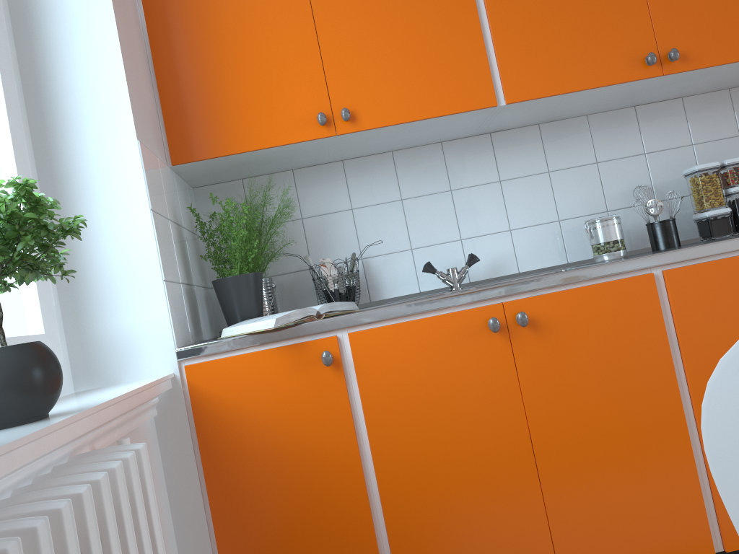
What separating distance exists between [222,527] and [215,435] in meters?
0.23

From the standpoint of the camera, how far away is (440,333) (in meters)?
1.66

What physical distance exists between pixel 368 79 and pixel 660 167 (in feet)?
3.91

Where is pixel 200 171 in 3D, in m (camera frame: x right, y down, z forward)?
(-0.50, -0.33, 2.11)

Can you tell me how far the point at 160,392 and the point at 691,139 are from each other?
210 centimetres

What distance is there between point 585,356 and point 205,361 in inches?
38.8

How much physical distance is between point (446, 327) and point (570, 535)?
2.03 feet

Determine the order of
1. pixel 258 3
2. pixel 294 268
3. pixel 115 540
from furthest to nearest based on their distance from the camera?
pixel 294 268, pixel 258 3, pixel 115 540

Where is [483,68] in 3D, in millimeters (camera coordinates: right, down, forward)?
(420, -639, 2024)

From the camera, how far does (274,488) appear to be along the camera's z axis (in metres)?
1.62

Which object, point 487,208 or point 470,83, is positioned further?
point 487,208

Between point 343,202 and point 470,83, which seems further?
point 343,202

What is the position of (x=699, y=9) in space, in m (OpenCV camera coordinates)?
(1.13, -0.84, 2.06)

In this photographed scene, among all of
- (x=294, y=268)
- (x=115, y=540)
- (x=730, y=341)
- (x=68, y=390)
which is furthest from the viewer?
(x=294, y=268)

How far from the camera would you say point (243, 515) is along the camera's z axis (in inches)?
63.5

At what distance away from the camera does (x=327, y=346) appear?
165cm

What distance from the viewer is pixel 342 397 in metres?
1.64

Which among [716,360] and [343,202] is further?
[343,202]

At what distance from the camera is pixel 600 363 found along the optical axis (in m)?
1.67

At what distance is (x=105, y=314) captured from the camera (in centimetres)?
163

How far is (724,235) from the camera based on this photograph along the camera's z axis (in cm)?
218

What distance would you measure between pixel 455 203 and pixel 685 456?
3.67 ft

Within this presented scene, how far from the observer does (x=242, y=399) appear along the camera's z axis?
163 centimetres
